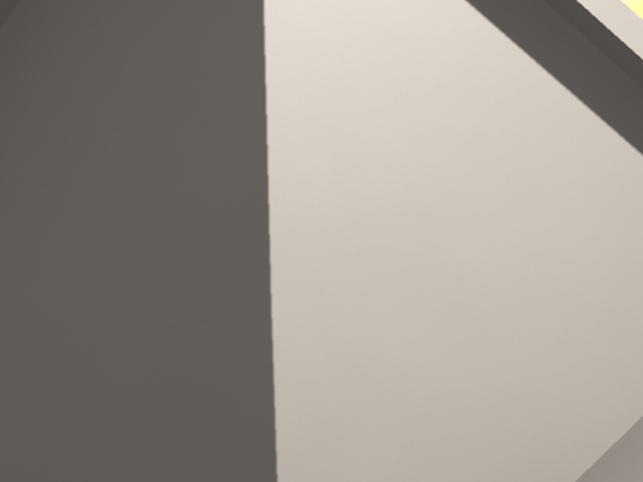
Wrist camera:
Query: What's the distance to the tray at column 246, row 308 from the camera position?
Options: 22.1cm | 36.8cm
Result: 22.1cm
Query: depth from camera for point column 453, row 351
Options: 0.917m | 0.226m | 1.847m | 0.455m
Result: 0.226m
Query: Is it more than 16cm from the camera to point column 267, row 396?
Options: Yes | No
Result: Yes
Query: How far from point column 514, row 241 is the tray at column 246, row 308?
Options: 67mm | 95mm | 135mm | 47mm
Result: 67mm
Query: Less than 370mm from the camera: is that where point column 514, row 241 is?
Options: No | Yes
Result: Yes
